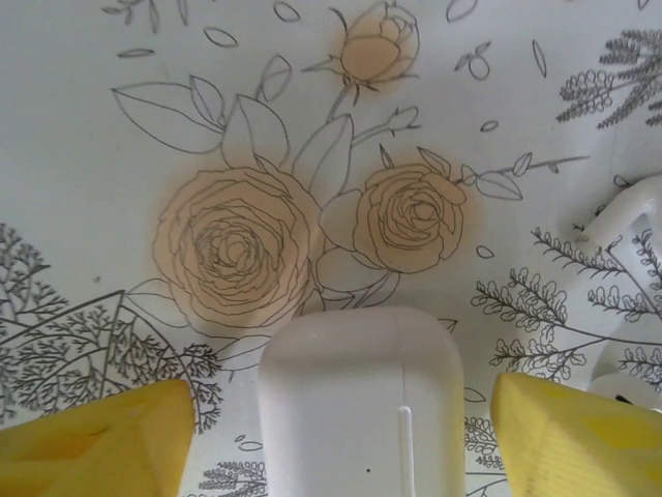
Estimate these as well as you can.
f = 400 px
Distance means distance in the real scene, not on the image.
distance from the point at <196, 260> to the point at <321, 452> is roughly 5 cm
Measured in 3D, the distance from the point at <114, 374> to the white rounded-rectangular charging case at <357, 404> is 6 cm.
As the crow flies, the point at <124, 380> to the point at <427, 445> is 7 cm.
